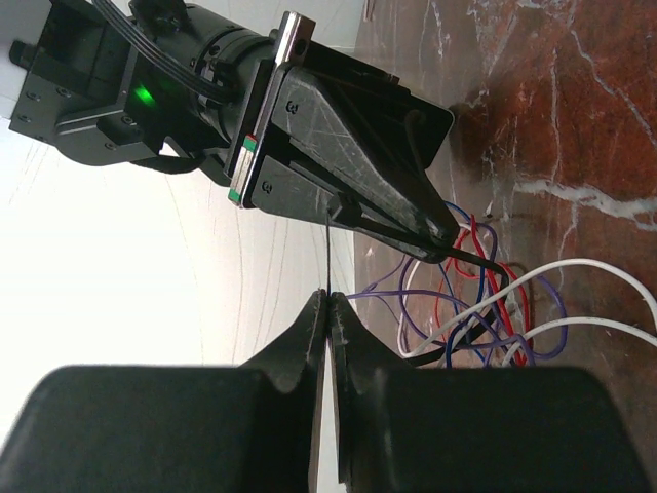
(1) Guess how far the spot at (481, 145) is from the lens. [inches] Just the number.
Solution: 8.4
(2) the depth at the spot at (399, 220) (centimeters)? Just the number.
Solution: 12.9
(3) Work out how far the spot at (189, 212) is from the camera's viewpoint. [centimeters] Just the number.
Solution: 70.8
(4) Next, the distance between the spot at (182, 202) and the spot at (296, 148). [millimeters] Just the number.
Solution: 608
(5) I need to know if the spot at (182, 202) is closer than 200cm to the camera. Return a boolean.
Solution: True
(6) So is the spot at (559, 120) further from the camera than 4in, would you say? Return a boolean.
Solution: True
